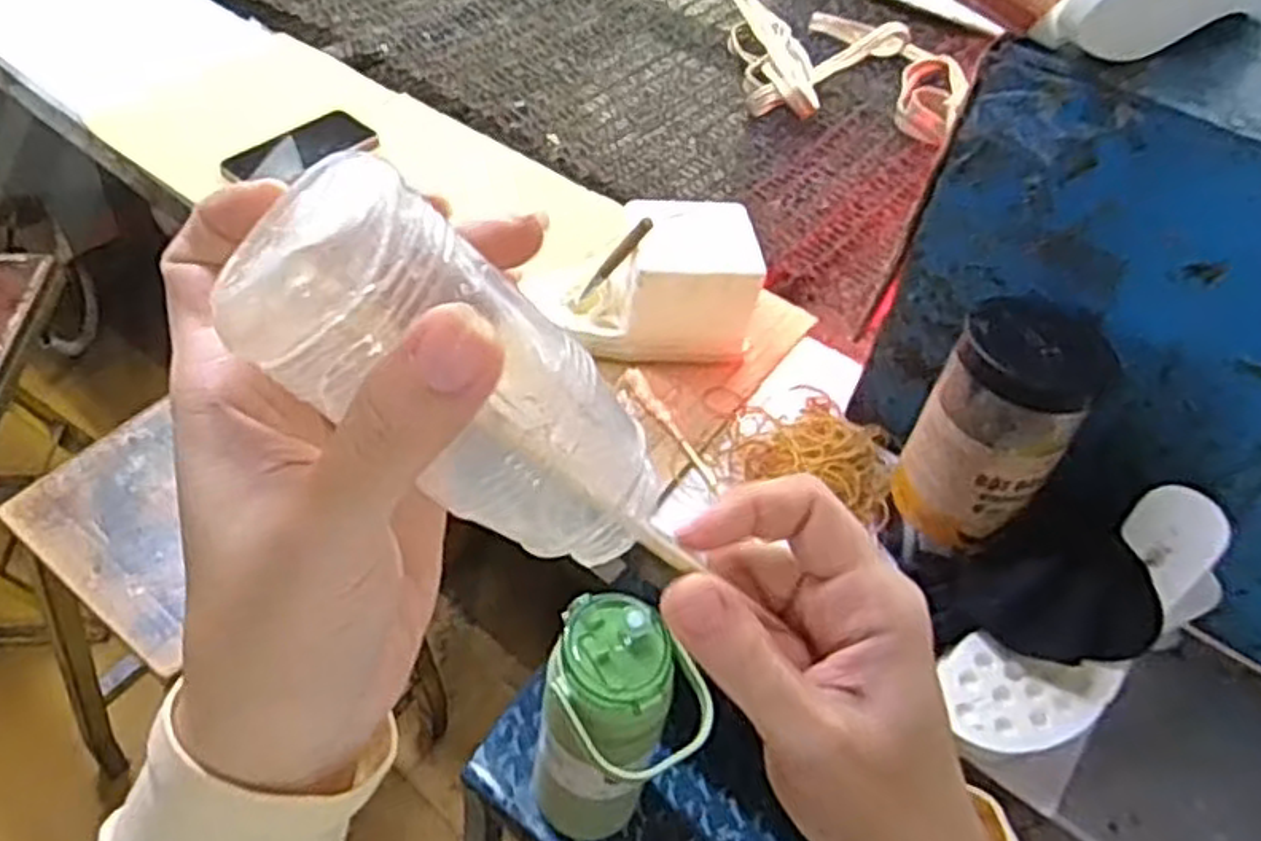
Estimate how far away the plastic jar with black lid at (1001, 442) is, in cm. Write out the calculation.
Opposite edges: (1058, 305), (929, 553)
Real size ≈ 19.2 cm
Size in the image = sqrt((1058 - 929)^2 + (553 - 305)^2) = 280 px
Focal length ≈ 950 px
Distance from the camera = focal length * real size / size in the image = 950 * 19.2 / 280 = 65.1 cm
